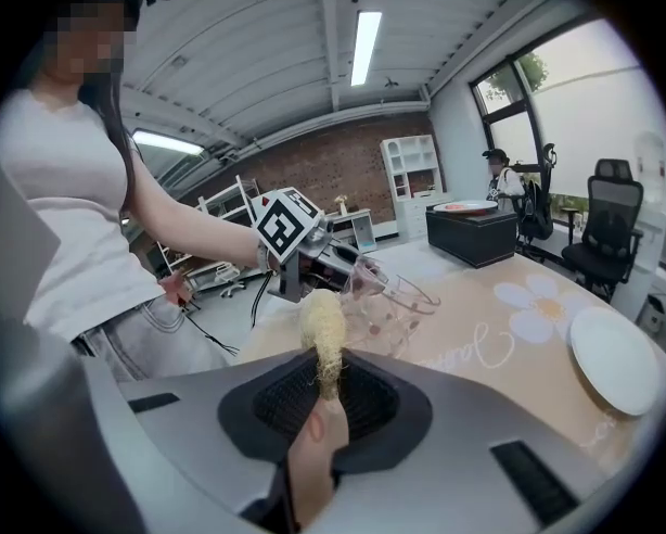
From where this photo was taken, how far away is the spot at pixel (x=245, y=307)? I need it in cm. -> Depth: 215.5 cm.
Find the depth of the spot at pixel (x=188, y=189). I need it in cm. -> Maybe 274.4 cm.
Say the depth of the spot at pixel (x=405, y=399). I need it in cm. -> 4.8 cm, roughly.
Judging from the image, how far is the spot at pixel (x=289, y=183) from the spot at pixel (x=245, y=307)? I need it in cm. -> Around 233.2 cm.
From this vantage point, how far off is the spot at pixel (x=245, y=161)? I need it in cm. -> Estimated at 269.7 cm.
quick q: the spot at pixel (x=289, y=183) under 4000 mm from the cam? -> yes
